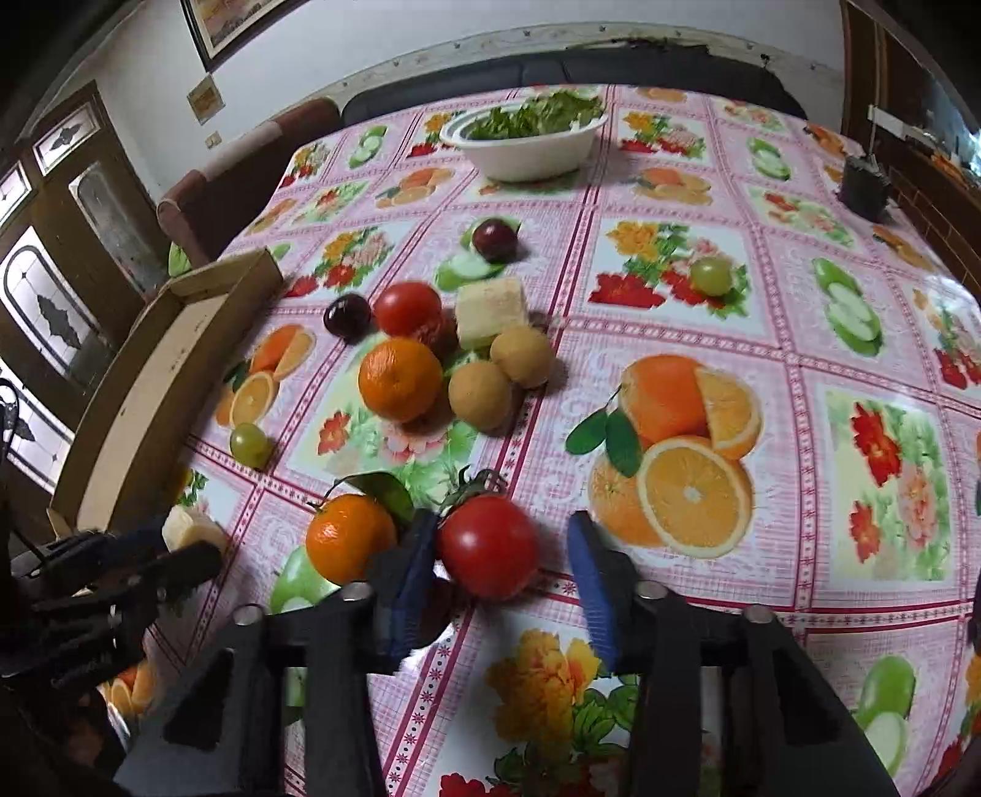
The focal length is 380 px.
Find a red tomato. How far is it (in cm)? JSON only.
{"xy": [488, 541], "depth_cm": 10.6}
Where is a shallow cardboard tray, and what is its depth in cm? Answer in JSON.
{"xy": [192, 308], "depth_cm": 30.5}
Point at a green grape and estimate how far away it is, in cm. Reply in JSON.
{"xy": [250, 446], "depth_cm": 16.2}
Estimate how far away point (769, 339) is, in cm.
15.1
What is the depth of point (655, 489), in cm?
12.8
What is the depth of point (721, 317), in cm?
16.4
